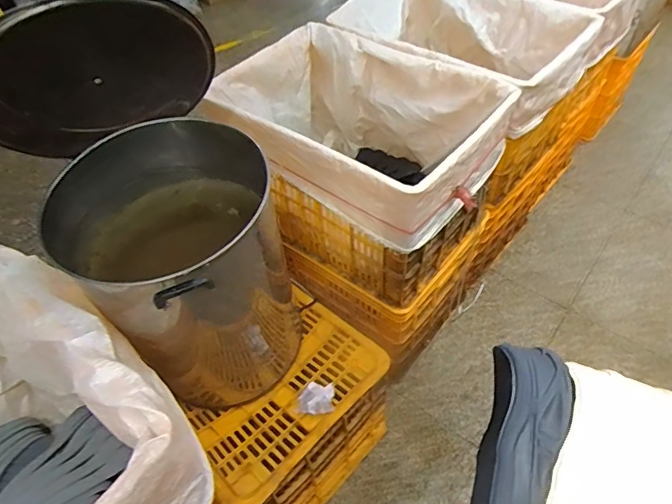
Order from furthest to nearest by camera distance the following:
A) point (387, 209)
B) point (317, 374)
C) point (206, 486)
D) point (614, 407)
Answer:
point (317, 374) → point (387, 209) → point (206, 486) → point (614, 407)

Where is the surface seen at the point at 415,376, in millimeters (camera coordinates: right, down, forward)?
(252, 398, 1528)

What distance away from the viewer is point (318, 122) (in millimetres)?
1536

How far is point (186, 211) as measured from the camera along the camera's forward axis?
103.8cm

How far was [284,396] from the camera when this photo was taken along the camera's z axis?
1.146 m

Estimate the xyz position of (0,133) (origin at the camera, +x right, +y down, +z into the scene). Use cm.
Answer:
(-52.8, -18.7, 75.5)

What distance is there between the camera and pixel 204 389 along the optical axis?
112.1 cm

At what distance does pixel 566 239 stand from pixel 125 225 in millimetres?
1636

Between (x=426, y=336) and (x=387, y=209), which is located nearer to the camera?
(x=387, y=209)

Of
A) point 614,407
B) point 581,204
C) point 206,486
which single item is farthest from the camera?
point 581,204

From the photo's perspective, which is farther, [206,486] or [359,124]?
[359,124]

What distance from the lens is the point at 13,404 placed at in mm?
1044

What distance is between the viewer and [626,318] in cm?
165.5

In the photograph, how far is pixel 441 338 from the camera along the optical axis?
1613 mm

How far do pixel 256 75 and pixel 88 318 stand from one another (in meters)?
0.854

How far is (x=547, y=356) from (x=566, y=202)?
197.4 centimetres

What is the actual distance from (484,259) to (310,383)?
0.877 metres

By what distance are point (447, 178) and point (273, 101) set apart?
2.090 feet

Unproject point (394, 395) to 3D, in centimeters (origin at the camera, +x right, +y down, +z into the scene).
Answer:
(18.1, 44.6, 148.7)

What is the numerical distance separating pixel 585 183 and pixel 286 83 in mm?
1468

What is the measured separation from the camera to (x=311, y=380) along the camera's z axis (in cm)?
113.7

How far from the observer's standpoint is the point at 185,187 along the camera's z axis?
1.038m

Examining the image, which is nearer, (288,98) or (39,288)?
(39,288)
